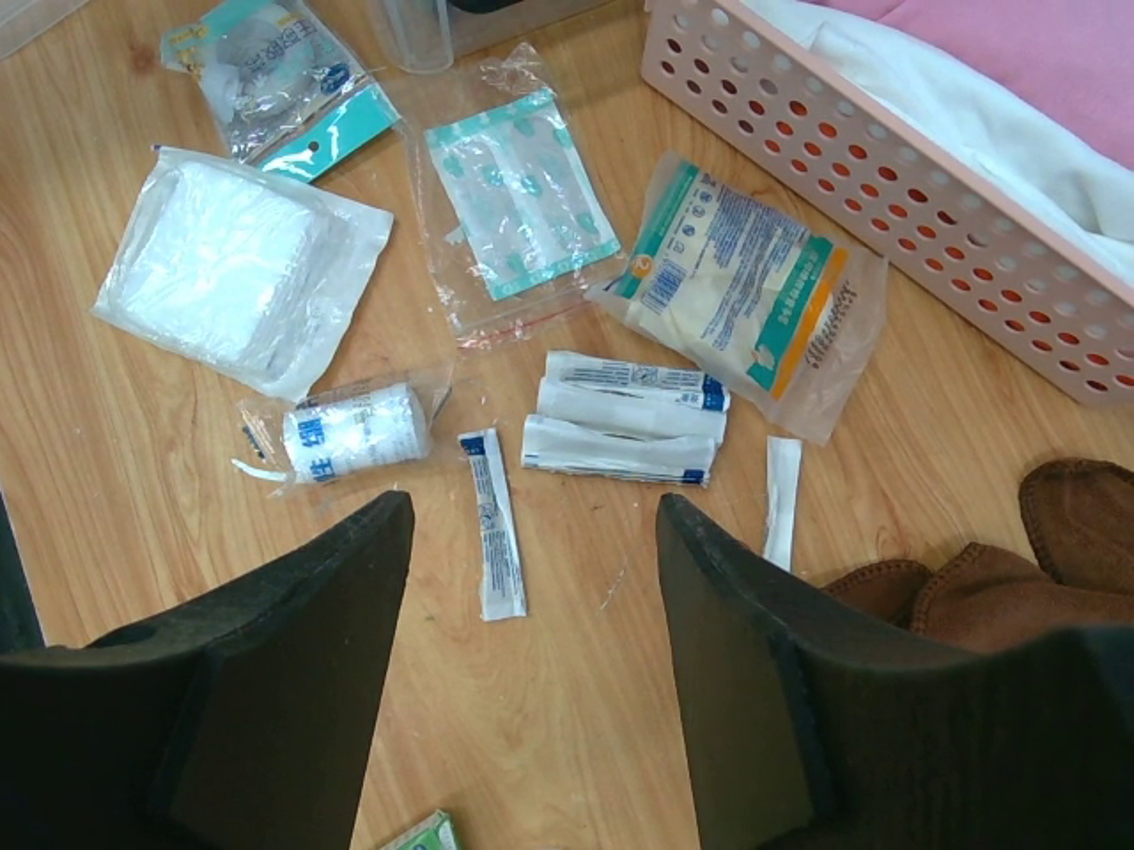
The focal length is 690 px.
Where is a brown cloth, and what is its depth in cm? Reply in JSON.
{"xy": [989, 601], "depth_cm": 28.3}
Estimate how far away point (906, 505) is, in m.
0.314
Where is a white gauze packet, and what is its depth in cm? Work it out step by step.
Position in the image: (241, 270)
Opposite edges: (132, 215), (351, 314)
Span in the image = √((351 − 132)² + (314 − 215)²) = 240 px
True span ≈ 10.3 cm
Distance from the camera = focal length × true span ÷ span in the image = 690 × 10.3 ÷ 240 = 29.6 cm
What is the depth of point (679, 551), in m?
0.124
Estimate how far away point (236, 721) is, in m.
0.071
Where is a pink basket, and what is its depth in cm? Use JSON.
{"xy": [718, 61], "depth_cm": 28.3}
